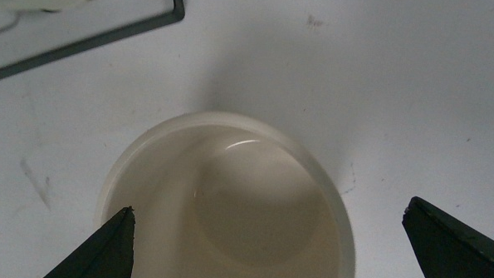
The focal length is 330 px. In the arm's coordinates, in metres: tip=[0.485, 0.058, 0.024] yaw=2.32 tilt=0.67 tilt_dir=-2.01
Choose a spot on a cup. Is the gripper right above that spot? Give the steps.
Cup: pixel (243, 242)
Spot straight below the gripper: (287, 188)
Error right in the image: about -0.026 m
Error up in the image: about -0.033 m
Image right, in the arm's axes = (cos(yaw), sin(yaw)) = (cos(2.32), sin(2.32)) = (-0.681, 0.732)
Image up, in the arm's axes = (-sin(yaw), cos(yaw)) = (-0.732, -0.681)
Move = error right * image right + error up * image up = -0.026 * (-0.681, 0.732) + (-0.033) * (-0.732, -0.681) = (0.042, 0.003) m
Goal = tip + move = (0.485, 0.058) + (0.042, 0.003) = (0.527, 0.061) m
Distance to move = sqrt(0.042^2 + 0.003^2) = 0.042 m
Lined up (within 0.02 m)? 0.042 >= 0.02, so no
